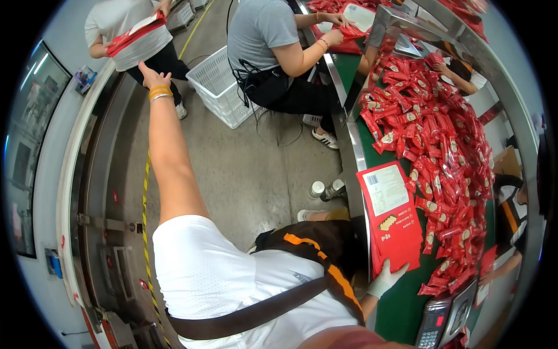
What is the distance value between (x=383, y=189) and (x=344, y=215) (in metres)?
0.29

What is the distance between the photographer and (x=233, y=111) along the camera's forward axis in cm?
120.5

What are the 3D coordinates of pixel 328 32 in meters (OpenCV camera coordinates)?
(0.208, -0.591, 0.545)

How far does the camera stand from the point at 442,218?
44.9cm

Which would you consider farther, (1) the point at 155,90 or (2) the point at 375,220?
(2) the point at 375,220

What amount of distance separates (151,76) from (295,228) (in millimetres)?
598

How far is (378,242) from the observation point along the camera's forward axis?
18.93 inches

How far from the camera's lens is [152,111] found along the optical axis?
30.8cm

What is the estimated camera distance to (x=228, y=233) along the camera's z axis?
1.16 metres

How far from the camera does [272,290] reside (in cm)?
17.1

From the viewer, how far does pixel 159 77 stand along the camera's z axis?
1.069 feet

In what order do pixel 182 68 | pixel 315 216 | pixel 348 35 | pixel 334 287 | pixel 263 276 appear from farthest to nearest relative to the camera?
pixel 182 68, pixel 315 216, pixel 348 35, pixel 334 287, pixel 263 276

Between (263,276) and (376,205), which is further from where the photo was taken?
(376,205)

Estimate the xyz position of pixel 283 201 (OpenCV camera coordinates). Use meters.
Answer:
(0.039, 0.178, 1.191)

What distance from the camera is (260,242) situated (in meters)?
0.51

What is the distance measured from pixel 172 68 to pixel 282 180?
120.2cm

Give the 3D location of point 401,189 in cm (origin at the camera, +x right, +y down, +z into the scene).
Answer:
(44.0, 5.2, 52.2)

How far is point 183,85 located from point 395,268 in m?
2.20

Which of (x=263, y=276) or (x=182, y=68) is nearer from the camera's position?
(x=263, y=276)

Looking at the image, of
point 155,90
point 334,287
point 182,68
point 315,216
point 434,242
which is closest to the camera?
point 334,287

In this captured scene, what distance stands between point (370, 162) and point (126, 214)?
1.84 meters

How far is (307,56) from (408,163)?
561 mm

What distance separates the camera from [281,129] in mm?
1347
